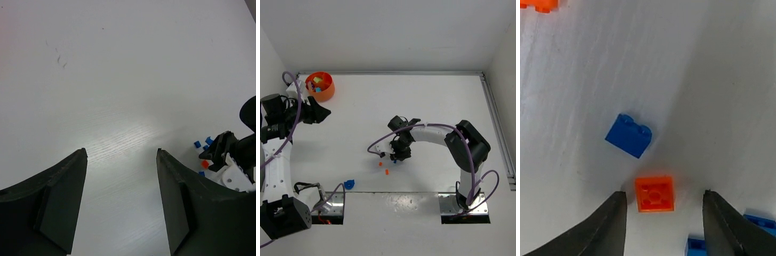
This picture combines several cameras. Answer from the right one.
**What's the distance to the orange brick @ <654, 192> from the camera position (cm)?**
14.5cm from the camera.

**I'd like the distance from the camera to the surface at <646, 26>. (Unit: cm)**
12.2cm from the camera.

**Figure out whether the surface at <563, 253> or the surface at <550, 107> is nearer the camera.**
the surface at <563, 253>

**Which has the larger depth value, the surface at <714, 212> or the surface at <563, 151>?**
The surface at <563, 151> is the more distant one.

**Can you measure the surface at <550, 107> to the orange brick @ <654, 192> (cm)?**
Straight line: 5.6cm.

**From this vantage point, how far off is the surface at <724, 103> (cm)?**
About 13.0cm.

**Is distance camera to the surface at <590, 139> smaller than 20cm?**
yes

**What's the distance between the surface at <590, 139> and the surface at <563, 253> (cm)?**
I get 6.6cm.

